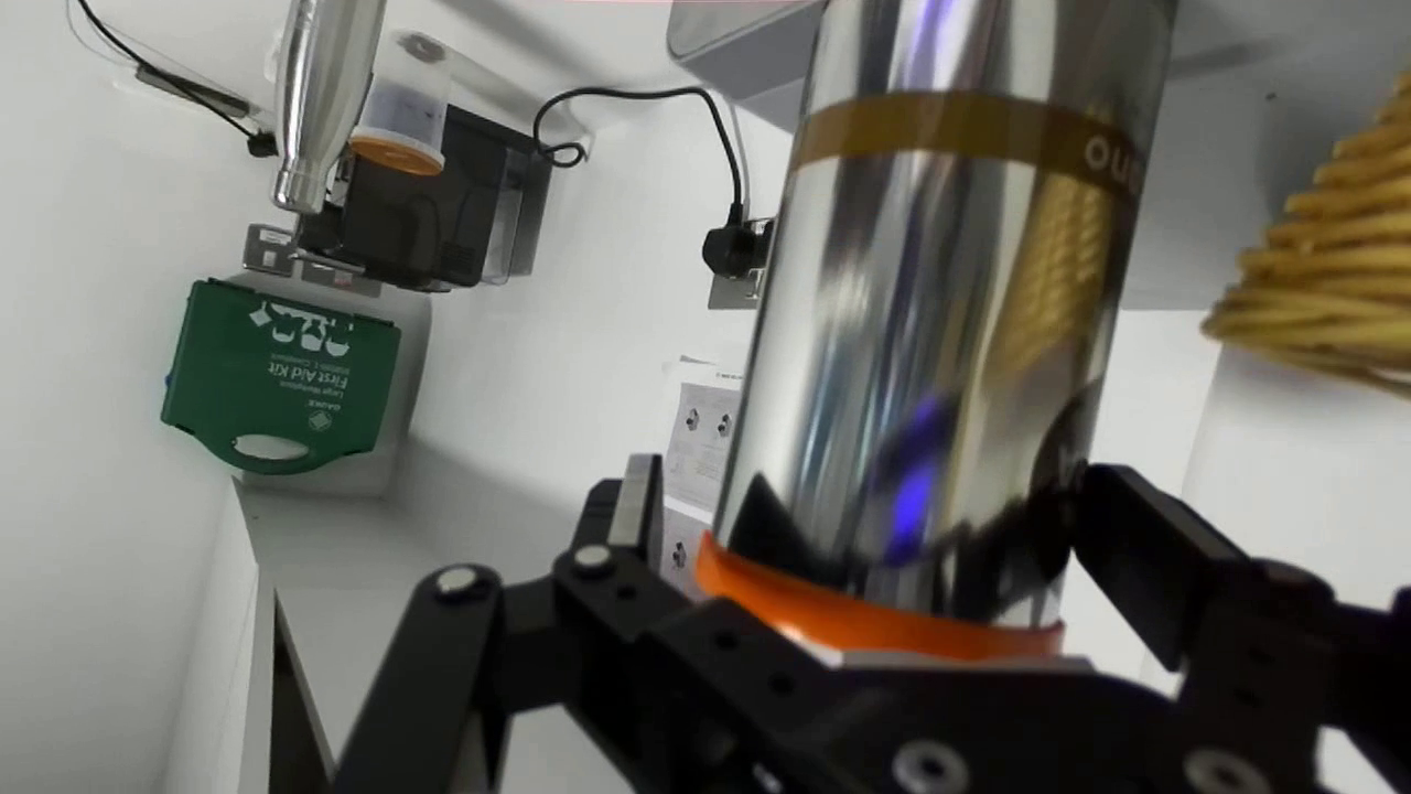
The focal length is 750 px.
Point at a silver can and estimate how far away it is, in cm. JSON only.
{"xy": [957, 216], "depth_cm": 12.8}
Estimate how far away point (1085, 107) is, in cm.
13.0
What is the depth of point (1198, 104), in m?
0.178
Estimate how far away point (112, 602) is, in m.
1.397
